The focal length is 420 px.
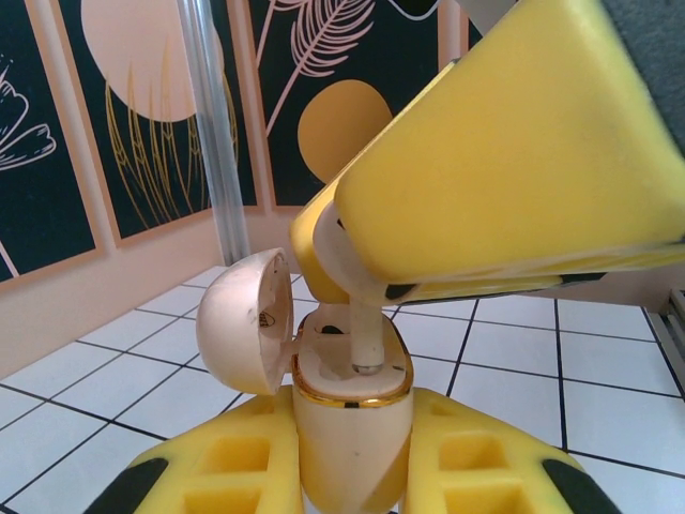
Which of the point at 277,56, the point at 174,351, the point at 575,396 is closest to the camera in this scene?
the point at 575,396

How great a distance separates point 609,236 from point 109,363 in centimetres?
57.8

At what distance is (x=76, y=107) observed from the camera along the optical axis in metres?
0.56

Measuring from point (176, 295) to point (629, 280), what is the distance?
0.70 meters

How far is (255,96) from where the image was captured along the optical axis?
0.75 meters

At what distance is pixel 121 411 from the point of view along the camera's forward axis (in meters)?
0.43

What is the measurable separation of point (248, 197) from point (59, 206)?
1.102 feet

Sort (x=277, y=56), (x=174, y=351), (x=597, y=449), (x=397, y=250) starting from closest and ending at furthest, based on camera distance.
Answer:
(x=397, y=250) < (x=597, y=449) < (x=174, y=351) < (x=277, y=56)

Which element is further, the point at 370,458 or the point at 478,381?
the point at 478,381

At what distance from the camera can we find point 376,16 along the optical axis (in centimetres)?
62.5

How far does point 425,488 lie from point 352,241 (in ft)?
0.11

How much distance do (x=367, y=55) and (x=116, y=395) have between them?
1.886 ft

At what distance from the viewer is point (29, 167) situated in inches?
20.30

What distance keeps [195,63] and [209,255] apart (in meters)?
0.35

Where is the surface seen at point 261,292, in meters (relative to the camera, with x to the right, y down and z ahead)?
(-0.015, 0.006, 0.080)

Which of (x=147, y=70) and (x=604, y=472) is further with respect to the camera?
(x=147, y=70)

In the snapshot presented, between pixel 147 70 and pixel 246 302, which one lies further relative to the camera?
pixel 147 70

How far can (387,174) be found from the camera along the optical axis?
0.171 feet

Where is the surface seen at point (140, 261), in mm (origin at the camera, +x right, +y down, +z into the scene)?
(-319, 4, 674)

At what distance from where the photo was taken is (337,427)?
67 mm

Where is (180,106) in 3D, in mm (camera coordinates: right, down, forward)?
(-278, -265, 730)

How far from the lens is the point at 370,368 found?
0.07 m

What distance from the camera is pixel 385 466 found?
7.0 cm
